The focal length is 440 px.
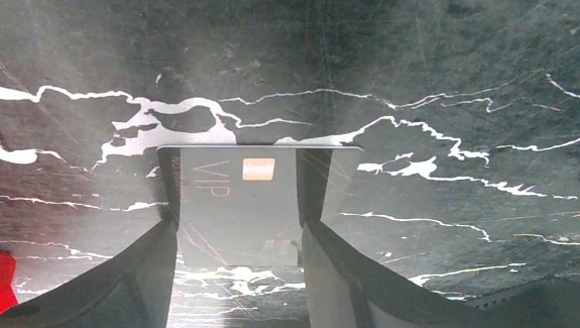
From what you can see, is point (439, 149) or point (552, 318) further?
point (439, 149)

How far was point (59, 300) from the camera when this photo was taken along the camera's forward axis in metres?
0.071

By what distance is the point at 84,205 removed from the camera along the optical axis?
131mm

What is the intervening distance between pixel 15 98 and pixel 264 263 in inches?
4.65

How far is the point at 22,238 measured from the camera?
14.9cm

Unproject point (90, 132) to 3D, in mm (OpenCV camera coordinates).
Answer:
(-48, -8, 102)

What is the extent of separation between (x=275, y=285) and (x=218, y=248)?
0.052 m

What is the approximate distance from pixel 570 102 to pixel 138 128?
10.0 cm

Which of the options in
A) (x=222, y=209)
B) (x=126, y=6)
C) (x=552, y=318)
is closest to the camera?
(x=552, y=318)

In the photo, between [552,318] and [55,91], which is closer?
[552,318]

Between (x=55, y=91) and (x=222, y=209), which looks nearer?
(x=55, y=91)

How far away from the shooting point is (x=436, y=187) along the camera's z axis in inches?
5.31

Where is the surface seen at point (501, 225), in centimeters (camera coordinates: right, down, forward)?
(7.4, 2.2, 16.2)

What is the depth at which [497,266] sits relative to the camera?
0.199m

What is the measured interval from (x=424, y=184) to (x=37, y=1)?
108 mm

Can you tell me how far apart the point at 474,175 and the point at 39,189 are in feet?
0.416

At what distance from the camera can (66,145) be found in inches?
4.16

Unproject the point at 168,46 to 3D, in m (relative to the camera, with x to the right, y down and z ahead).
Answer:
(-0.023, -0.022, 0.082)

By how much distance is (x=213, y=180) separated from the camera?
0.406 feet

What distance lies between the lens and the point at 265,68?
3.50 inches

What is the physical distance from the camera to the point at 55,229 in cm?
14.4

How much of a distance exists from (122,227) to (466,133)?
0.364 feet

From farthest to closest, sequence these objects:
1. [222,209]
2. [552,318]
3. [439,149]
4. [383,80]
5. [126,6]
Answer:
[222,209]
[439,149]
[383,80]
[126,6]
[552,318]
